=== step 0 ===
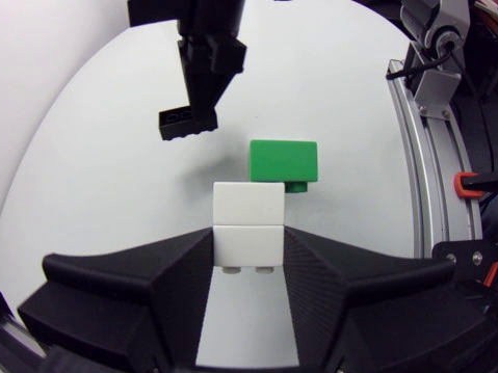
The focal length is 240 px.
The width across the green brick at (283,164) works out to 0.02 m.
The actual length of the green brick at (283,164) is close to 0.03 m.
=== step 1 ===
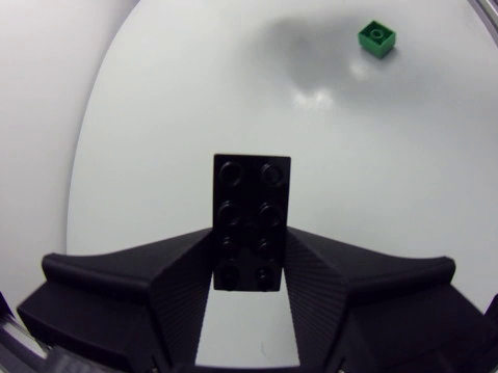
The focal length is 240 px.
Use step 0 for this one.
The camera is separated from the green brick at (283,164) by 0.11 m.
